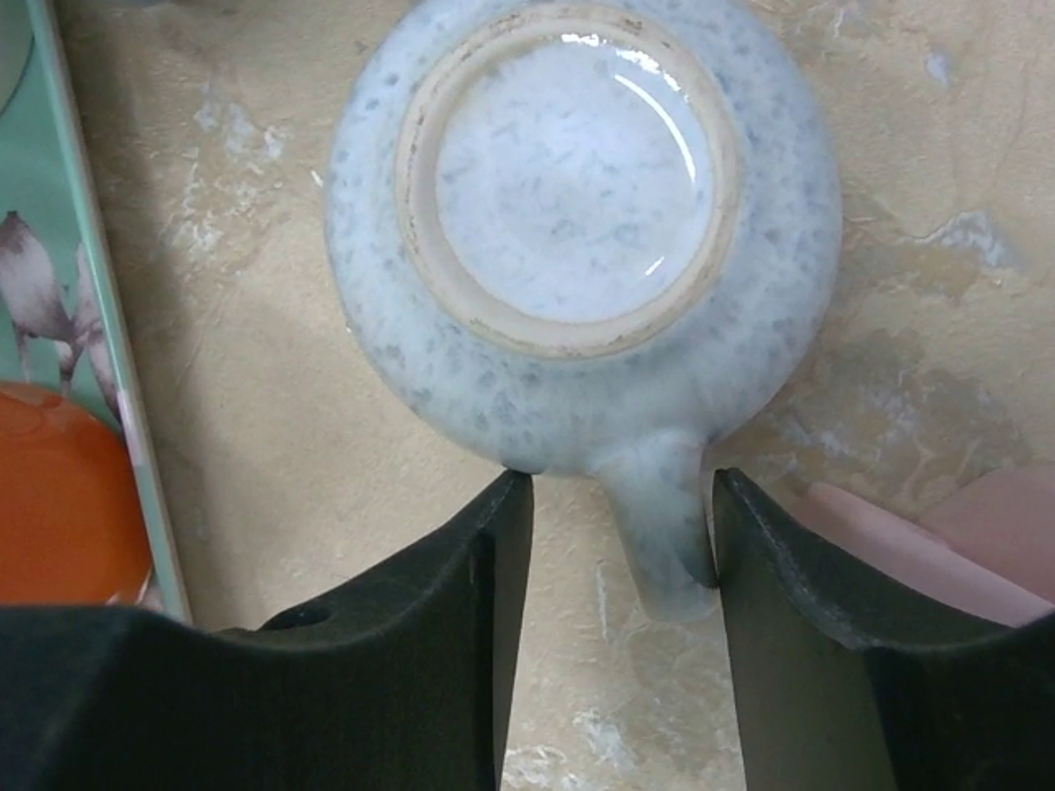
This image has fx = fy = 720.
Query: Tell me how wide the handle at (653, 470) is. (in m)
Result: roughly 0.016 meters
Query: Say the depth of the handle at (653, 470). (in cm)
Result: roughly 12.1 centimeters
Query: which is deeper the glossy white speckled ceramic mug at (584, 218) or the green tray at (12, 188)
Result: the green tray
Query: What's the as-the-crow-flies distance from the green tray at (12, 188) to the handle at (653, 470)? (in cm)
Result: roughly 19.6 centimeters
